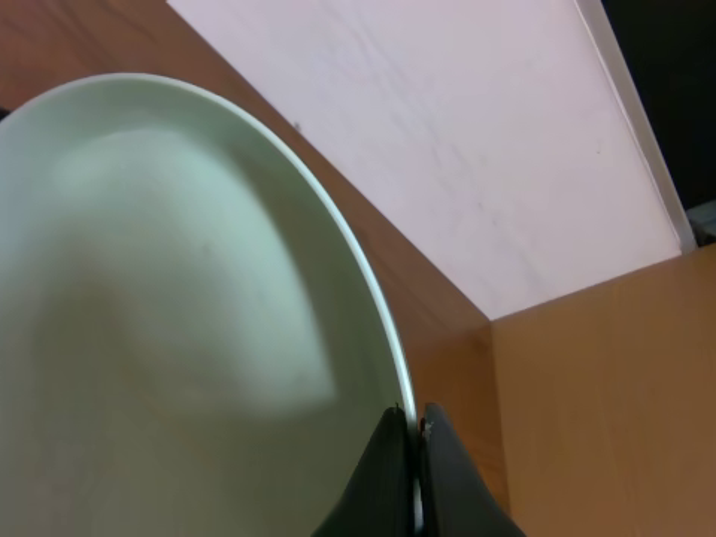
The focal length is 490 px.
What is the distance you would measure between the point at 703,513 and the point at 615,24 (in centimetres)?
59.1

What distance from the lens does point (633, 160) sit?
63.0cm

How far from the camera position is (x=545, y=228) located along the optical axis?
737mm

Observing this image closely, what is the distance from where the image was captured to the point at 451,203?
71.8 cm

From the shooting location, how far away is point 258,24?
0.540m

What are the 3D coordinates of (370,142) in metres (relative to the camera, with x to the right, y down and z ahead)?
(0.019, -0.169, 0.650)

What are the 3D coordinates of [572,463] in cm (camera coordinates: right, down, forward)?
(31.3, 28.5, 67.9)

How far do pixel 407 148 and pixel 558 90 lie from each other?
202mm

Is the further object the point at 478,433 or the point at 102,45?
the point at 478,433

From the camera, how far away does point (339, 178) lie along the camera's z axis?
27.05 inches

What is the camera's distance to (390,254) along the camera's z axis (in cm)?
72.0

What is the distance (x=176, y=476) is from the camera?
0.138 metres

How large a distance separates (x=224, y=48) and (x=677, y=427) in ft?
2.463

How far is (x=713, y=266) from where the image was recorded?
0.696 m

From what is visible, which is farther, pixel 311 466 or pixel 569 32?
pixel 569 32

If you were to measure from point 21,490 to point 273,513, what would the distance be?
90mm
